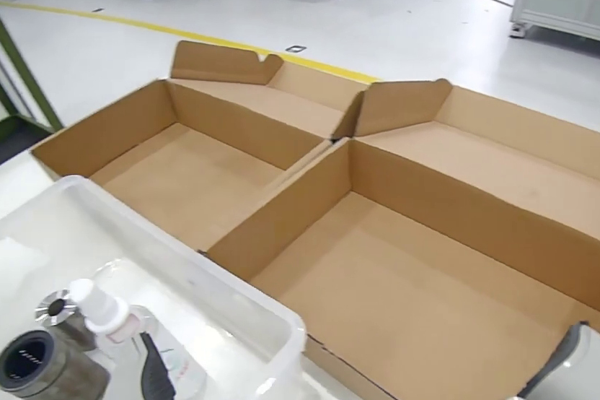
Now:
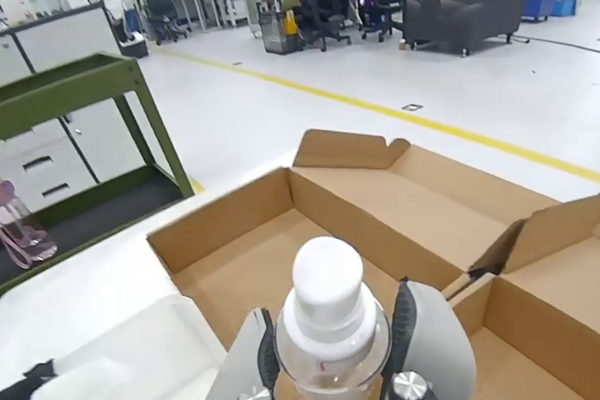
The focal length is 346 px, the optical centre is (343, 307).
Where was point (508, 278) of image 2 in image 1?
[360, 139]
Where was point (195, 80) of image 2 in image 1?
[48, 32]
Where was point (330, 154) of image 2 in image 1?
[206, 68]
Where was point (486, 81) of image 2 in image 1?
[366, 22]
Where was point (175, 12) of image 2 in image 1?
out of view
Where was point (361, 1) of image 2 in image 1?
out of view
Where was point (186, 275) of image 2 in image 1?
hidden
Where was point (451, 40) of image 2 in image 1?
out of view
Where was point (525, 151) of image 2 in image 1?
hidden
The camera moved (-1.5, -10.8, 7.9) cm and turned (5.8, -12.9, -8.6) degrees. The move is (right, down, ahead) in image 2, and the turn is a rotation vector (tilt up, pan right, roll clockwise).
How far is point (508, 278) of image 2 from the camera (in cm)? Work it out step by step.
Same point in image 1: (360, 139)
Lens distortion: small
Without the rotation = (360, 139) rotated by (-5.8, 12.9, 8.6) degrees = (461, 184)
Disparity in y = 184 - 278 = -94 px
Pixels from centre = 184 - 307 = -123 px
Depth = (focal length · move down - pixels from centre · move ahead) / disparity = (346 · (-10.8) - (-123) · 7.9) / (-94) = (-3736.8 - (-971.7)) / (-94) = -2765.1 / (-94) = 29.4 cm
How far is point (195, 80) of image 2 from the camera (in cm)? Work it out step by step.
Same point in image 1: (48, 32)
Lens distortion: too large to triangulate
Estimated depth ≈ 341.7 cm
